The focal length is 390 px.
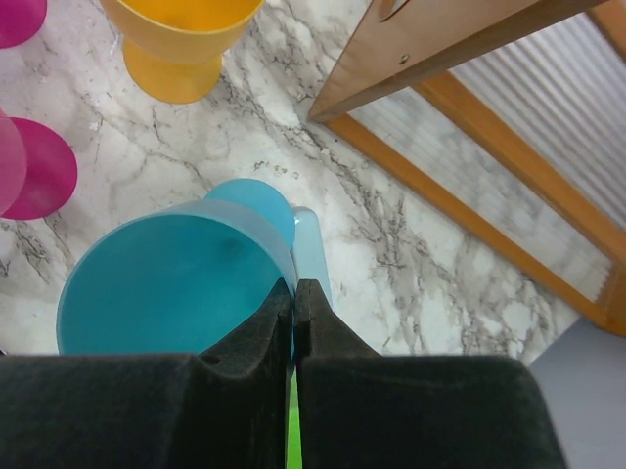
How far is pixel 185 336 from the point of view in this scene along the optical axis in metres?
0.175

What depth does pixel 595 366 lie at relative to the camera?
492mm

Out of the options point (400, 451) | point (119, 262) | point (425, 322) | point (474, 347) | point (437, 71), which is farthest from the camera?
point (474, 347)

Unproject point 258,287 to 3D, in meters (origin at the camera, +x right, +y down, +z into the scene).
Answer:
(-0.028, 0.026, 0.192)

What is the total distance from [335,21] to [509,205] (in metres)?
0.284

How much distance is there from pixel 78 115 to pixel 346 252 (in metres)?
0.256

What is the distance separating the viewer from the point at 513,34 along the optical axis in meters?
0.144

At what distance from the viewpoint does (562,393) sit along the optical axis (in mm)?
487

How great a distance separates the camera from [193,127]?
1.053ft

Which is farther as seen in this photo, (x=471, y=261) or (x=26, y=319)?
(x=471, y=261)

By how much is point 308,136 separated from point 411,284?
192 mm

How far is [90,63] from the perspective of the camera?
290mm

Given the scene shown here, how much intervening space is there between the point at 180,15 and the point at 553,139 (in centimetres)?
43.8

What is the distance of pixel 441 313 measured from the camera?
0.437 m

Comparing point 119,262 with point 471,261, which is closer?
point 119,262

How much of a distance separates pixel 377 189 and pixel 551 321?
0.319 meters

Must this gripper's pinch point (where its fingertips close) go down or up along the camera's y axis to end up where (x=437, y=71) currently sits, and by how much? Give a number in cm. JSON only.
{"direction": "up", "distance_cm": 9.9}

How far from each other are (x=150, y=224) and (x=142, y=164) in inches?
7.12

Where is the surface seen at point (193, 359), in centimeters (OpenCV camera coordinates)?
(-1.1, 1.1, 3.5)

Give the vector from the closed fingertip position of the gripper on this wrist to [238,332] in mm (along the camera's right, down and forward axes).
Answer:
(-11, 5, -57)

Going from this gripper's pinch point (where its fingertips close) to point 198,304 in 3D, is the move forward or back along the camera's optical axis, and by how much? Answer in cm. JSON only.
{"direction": "forward", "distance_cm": 3.5}

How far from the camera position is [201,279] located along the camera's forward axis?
0.612ft

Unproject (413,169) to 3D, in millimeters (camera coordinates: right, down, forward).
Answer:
(97, -66, 379)

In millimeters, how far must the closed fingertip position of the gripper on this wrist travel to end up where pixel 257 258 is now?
50

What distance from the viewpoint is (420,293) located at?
42.3cm

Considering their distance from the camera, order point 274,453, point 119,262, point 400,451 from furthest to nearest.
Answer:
point 119,262 → point 274,453 → point 400,451

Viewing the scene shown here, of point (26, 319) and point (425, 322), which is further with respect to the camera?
point (425, 322)
